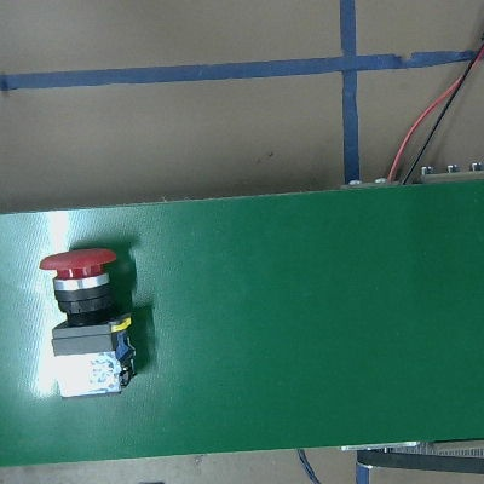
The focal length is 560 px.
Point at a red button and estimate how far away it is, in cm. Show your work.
Position in the image: (76, 263)
Endpoints: (40, 266), (114, 261)
Size in the image = sqrt((114 - 40)^2 + (266 - 261)^2) = 74 px
True size: about 3.9 cm
Depth = focal length * true size / size in the image = 560 * 3.9 / 74 = 29.5 cm
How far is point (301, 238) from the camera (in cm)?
32.1
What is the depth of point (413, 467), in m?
0.354
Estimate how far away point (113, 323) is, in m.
0.313
